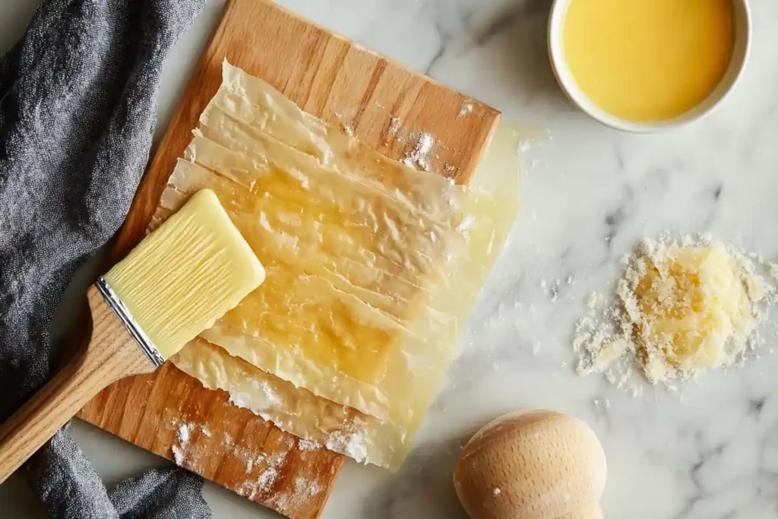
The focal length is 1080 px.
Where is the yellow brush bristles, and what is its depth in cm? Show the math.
Pixel: (187, 273)
Edge pixels: (140, 326), (230, 222)
Span in the image = √((230 - 140)² + (326 - 222)²) = 138 px
True span ≈ 6.8 cm
Distance = focal length · true span / span in the image = 1080 · 6.8 / 138 = 53.2 cm
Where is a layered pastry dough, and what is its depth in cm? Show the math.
Pixel: (333, 270)
Edge pixels: (230, 65), (408, 448)
Span in the image = √((408 - 230)² + (448 - 65)²) = 422 px
True span ≈ 21.6 cm
Distance = focal length · true span / span in the image = 1080 · 21.6 / 422 = 55.3 cm
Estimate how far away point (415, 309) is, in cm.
55.3
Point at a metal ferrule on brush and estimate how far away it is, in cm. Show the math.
Pixel: (129, 322)
Edge pixels: (97, 279), (161, 365)
Span in the image = √((161 - 97)² + (365 - 279)²) = 107 px
True span ≈ 5.3 cm
Distance = focal length · true span / span in the image = 1080 · 5.3 / 107 = 53.5 cm
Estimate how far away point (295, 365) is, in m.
0.55
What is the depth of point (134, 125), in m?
0.53
